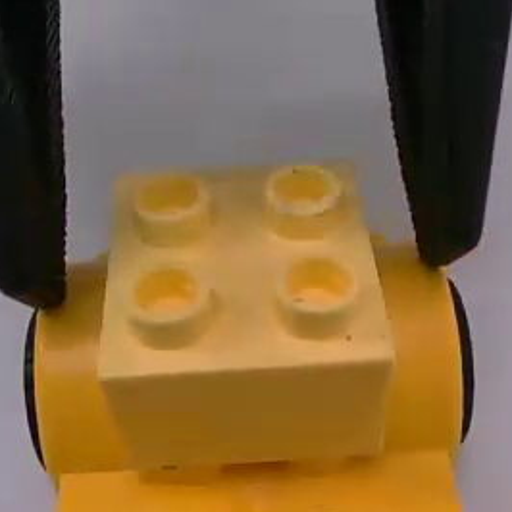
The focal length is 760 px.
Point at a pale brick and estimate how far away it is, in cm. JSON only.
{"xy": [247, 322], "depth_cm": 8.6}
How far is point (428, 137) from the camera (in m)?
0.09
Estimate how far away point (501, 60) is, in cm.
8.6
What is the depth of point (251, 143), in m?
0.17
